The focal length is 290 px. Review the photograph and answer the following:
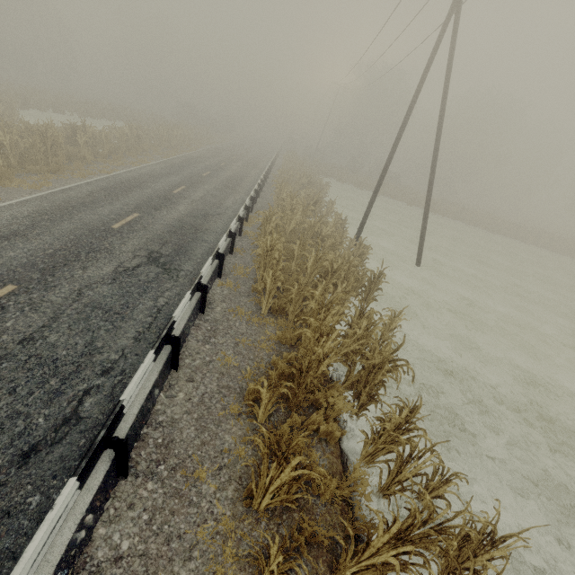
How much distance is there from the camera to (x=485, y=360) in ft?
33.7

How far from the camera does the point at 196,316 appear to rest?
730 centimetres

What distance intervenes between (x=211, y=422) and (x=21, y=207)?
10298 mm

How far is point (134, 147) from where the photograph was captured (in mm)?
21797

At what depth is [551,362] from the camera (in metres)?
11.4

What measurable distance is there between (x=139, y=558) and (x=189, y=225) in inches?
409

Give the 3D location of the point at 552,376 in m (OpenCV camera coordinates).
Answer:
(9.66, 3.26, 10.50)

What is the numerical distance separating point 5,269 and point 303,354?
7.27m

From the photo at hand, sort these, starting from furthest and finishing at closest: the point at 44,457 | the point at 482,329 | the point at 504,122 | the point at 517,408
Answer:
the point at 504,122
the point at 482,329
the point at 517,408
the point at 44,457

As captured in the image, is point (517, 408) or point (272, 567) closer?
point (272, 567)

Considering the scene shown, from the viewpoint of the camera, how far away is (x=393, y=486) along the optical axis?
4.86 m

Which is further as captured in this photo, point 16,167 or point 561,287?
point 561,287

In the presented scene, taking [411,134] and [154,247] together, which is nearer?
[154,247]

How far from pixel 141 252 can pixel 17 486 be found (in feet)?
21.7

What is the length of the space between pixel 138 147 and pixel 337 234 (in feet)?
58.9

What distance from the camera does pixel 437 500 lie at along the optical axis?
542 cm

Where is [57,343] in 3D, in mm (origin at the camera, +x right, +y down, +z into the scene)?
(-4285, 1048, 5367)

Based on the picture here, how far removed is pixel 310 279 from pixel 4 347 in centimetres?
737

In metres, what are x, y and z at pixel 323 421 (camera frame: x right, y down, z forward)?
(0.68, 2.50, 5.35)

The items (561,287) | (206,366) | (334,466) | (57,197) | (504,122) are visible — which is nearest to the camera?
(334,466)

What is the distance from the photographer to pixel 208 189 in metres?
17.3
